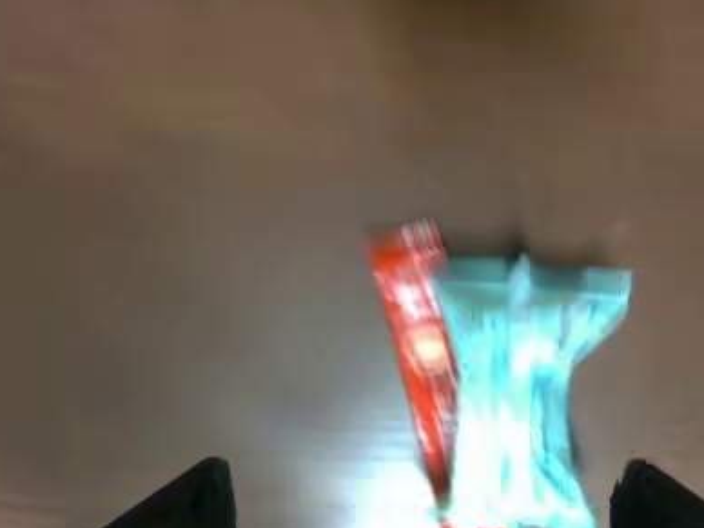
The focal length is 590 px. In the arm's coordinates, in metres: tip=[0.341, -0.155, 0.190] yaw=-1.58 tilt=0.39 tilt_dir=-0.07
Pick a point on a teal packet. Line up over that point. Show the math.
Teal packet: at (523, 392)
Where the gripper would land: (404, 326)
Gap right in the picture ≈ 0.058 m
Gap up in the picture ≈ -0.029 m
Picture right, in the arm's axes = (cos(yaw), sin(yaw)) = (cos(-1.58), sin(-1.58)) = (-0.009, -1.000)
Picture up, in the arm's axes = (-sin(yaw), cos(yaw)) = (1.000, -0.009)
Move = gap right × picture right + gap up × picture up = 0.058 × (-0.009, -1.000) + (-0.029) × (1.000, -0.009) = (-0.030, -0.058) m
Goal = tip + move = (0.341, -0.155) + (-0.030, -0.058) = (0.311, -0.213) m
Length of the move = √((-0.030)² + (-0.058)²) = 0.065 m
Lined up before the move (within 0.02 m)? 0.065 ≥ 0.02, so no
